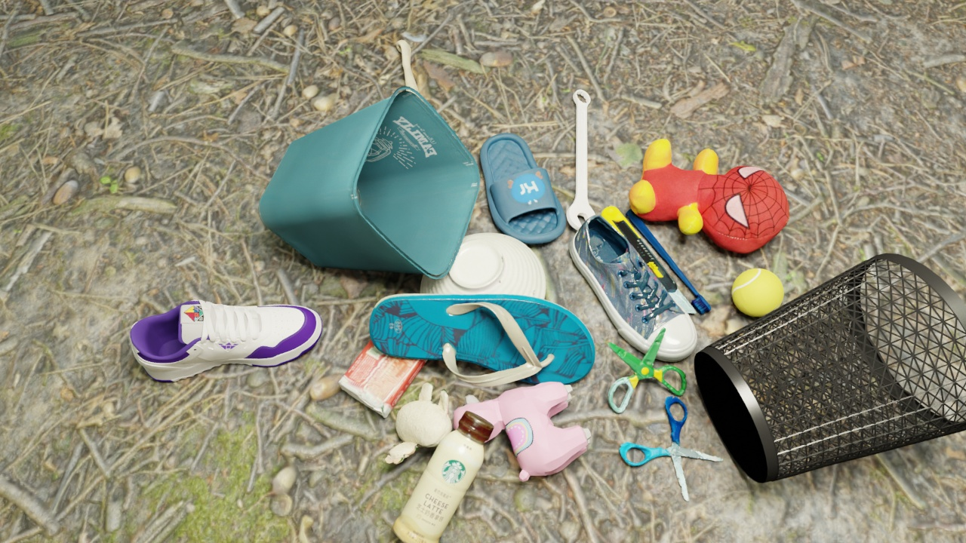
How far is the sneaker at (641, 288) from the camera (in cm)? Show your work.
Edges: (580, 227), (686, 358)
Real size across the view ≈ 22.8 cm
Size in pixels = √((686 − 580)² + (358 − 227)²) = 169 px
Focal length ≈ 690 px
Depth = focal length × real size / size in pixels = 690 × 22.8 / 169 = 93.1 cm
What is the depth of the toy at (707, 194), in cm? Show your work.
Edges: (642, 169), (788, 221)
Real size across the view ≈ 22.0 cm
Size in pixels = √((788 − 642)² + (221 − 169)²) = 155 px
Depth = focal length × real size / size in pixels = 690 × 22.0 / 155 = 97.9 cm
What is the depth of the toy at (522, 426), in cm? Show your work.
Edges: (454, 427), (570, 387)
Real size across the view ≈ 15.2 cm
Size in pixels = √((570 − 454)² + (427 − 387)²) = 123 px
Depth = focal length × real size / size in pixels = 690 × 15.2 / 123 = 85.3 cm
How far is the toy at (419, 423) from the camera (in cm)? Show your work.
Edges: (448, 394), (385, 462)
Real size across the view ≈ 11.4 cm
Size in pixels = √((448 − 385)² + (462 − 394)²) = 93 px
Depth = focal length × real size / size in pixels = 690 × 11.4 / 93 = 84.6 cm
